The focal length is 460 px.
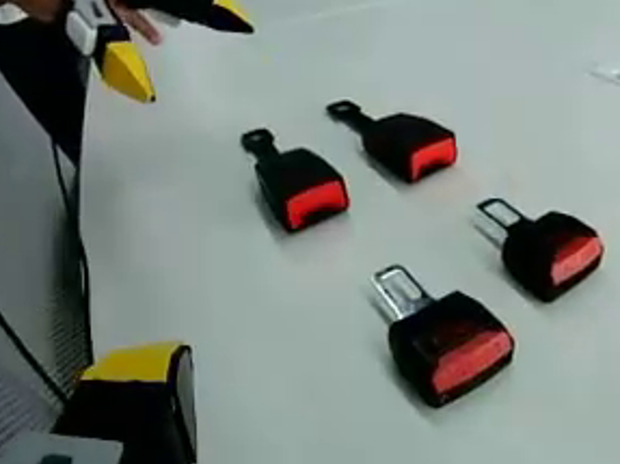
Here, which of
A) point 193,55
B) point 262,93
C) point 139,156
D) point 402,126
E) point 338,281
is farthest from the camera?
point 193,55

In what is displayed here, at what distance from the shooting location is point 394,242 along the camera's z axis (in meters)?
0.304

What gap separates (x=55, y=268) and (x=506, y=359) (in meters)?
0.321

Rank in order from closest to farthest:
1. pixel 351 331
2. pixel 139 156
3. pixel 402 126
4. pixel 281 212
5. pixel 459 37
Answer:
pixel 351 331 → pixel 281 212 → pixel 402 126 → pixel 139 156 → pixel 459 37

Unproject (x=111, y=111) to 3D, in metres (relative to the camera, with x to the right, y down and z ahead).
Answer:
(-0.273, -0.145, 0.559)

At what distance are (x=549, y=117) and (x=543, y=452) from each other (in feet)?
1.140

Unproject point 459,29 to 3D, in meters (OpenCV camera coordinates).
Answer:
(0.229, -0.325, 0.654)

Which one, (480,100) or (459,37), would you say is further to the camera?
(459,37)

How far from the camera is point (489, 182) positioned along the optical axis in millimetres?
339

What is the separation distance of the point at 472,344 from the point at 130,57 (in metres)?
0.270

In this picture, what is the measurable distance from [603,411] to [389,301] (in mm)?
135

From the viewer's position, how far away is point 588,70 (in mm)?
493

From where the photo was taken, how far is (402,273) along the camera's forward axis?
0.924 feet

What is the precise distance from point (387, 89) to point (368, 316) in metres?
0.323

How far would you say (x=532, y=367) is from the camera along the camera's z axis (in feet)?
0.695

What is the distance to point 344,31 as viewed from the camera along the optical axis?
69.6 centimetres

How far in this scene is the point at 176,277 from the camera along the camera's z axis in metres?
0.309

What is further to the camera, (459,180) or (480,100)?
(480,100)

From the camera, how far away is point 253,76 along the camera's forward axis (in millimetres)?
583

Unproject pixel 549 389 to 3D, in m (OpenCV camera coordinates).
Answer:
(0.114, 0.084, 0.199)

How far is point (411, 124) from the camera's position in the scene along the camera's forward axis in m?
0.365

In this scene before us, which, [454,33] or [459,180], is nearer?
[459,180]

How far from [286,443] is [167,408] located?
136 millimetres
